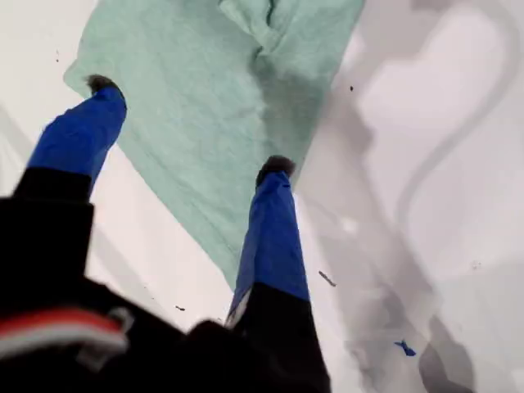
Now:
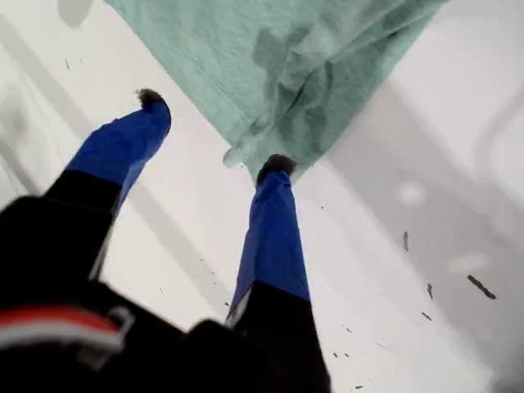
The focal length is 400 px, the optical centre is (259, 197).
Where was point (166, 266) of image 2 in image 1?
[113, 280]
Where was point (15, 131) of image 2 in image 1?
out of view
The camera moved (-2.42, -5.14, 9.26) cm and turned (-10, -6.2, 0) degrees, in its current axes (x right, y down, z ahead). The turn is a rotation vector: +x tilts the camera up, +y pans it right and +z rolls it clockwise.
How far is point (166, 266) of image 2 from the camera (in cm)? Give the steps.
In image 1: (113, 280)
Lens distortion: small
With the camera's turn undone = (113, 280) rotated by (10, 6.2, 0) degrees = (163, 207)
Parallax in y = 207 − 266 = -59 px
Pixels from centre = 207 − 197 = 10 px
Depth = (focal length × move down − pixels from centre × move ahead) ÷ parallax = (400 × (-5.14) − 10 × 9.26) ÷ (-59) = (-2056 − 92.6) ÷ (-59) = -2148.6 ÷ (-59) = 36.4 cm
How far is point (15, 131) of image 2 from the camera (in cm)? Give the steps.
In image 1: out of view, so can't triangulate
Depth ≈ 40.0 cm
